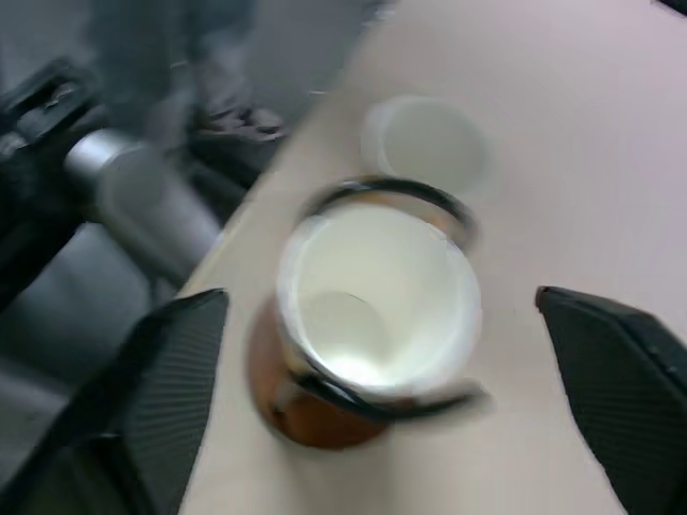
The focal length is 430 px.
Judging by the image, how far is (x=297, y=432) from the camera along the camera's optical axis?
0.23m

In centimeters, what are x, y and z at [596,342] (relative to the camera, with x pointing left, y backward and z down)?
(-4.8, -7.8, 1.5)

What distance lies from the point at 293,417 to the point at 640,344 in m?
0.19

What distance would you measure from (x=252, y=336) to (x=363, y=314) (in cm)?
6.7

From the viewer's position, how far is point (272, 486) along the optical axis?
221 mm

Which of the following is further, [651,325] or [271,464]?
[271,464]

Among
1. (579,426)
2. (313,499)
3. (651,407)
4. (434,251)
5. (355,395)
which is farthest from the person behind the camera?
(313,499)

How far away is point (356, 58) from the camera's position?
0.37 m

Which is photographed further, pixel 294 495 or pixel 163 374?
pixel 294 495

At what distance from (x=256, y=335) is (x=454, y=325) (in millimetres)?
122

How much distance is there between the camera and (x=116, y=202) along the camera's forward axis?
1.277ft

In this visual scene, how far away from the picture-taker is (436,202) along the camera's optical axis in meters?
0.17

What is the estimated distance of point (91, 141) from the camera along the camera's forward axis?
0.38 m

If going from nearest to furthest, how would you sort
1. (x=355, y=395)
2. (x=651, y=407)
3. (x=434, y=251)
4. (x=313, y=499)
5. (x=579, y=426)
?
(x=651, y=407), (x=579, y=426), (x=355, y=395), (x=434, y=251), (x=313, y=499)

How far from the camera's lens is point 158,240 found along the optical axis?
1.435 ft

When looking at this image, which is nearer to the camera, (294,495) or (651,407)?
(651,407)

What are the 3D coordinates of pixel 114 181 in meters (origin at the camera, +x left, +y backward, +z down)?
(0.206, -0.382, -0.072)

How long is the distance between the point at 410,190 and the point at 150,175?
0.33 m

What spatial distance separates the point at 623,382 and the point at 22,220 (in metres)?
0.41

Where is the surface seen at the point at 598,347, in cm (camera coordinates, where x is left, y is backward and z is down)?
(-4.8, -7.7, 1.6)

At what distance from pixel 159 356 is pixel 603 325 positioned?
3.02 inches

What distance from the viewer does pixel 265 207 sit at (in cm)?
28.9

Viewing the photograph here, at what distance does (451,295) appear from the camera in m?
0.17
